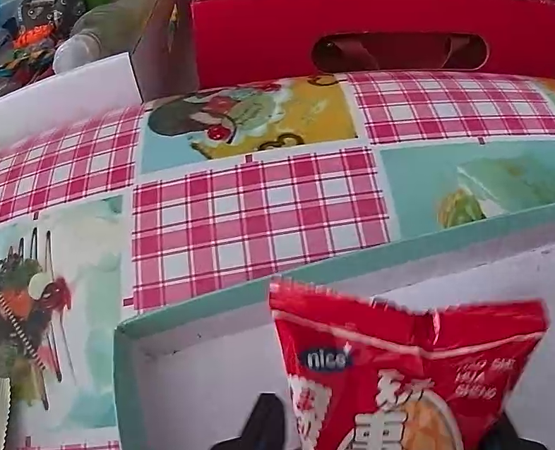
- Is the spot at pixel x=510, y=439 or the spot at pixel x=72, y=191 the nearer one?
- the spot at pixel x=510, y=439
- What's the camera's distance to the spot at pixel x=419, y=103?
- 233 millimetres
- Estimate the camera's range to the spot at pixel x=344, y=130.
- 225 millimetres
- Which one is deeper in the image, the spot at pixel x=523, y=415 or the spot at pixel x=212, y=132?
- the spot at pixel x=212, y=132
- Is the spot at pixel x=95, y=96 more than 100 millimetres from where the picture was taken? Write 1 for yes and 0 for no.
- 1
